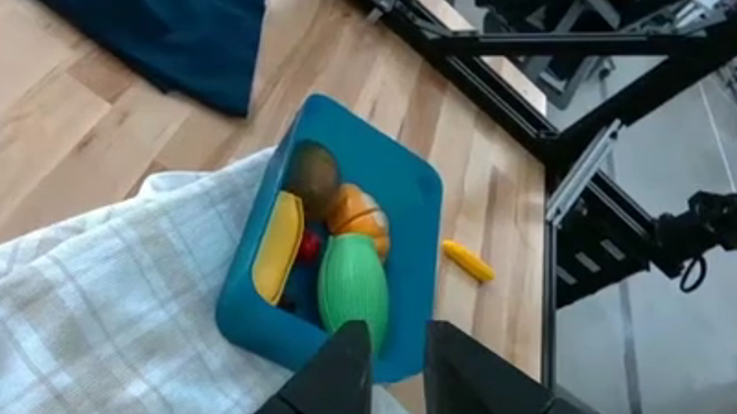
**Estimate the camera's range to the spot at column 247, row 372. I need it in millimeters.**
360

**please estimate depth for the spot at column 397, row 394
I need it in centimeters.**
44.9

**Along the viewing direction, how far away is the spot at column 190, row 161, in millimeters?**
442

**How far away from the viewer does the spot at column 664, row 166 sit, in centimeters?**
385.7

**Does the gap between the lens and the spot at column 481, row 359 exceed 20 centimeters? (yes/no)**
no

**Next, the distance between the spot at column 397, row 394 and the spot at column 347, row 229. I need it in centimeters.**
13.3

